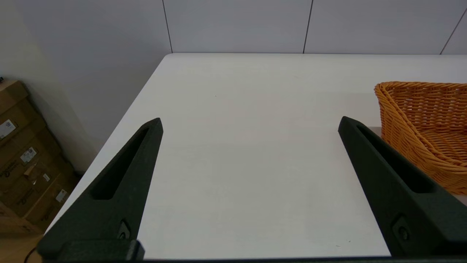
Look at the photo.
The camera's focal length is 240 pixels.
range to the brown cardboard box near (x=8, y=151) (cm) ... 83.2
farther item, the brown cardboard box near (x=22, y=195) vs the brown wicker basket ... brown cardboard box
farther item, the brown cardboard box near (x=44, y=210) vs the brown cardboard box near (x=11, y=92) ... brown cardboard box near (x=44, y=210)
